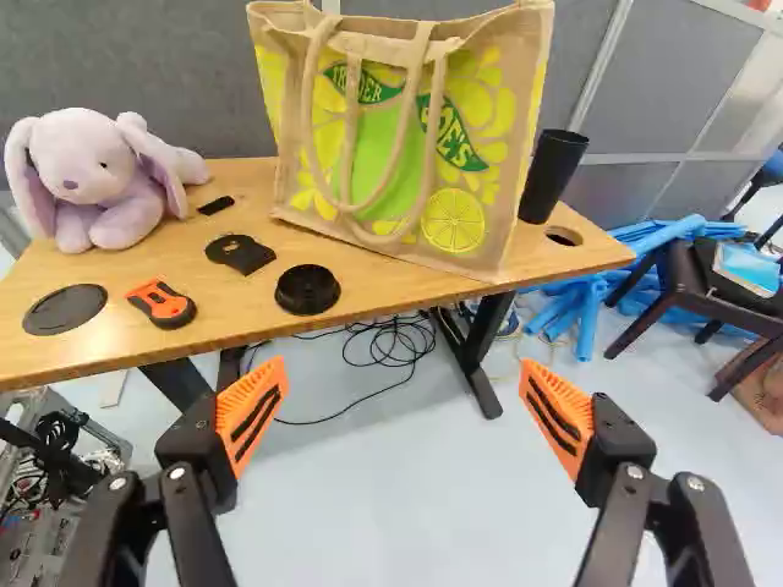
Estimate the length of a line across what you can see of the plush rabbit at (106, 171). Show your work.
True span ≈ 19.1 cm
Edge pixels: (103, 114), (112, 250)
Span in pixels = √((112 − 103)² + (250 − 114)²) = 136 px
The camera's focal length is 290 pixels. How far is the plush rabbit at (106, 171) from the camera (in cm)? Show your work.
Distance from the camera = focal length × true span / span in pixels = 290 × 19.1 / 136 = 40.7 cm
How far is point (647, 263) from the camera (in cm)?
130.5
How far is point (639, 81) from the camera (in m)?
1.111
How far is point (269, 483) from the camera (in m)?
0.855
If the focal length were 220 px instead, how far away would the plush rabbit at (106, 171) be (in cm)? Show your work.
Distance from the camera = focal length × true span / span in pixels = 220 × 19.1 / 136 = 30.9 cm
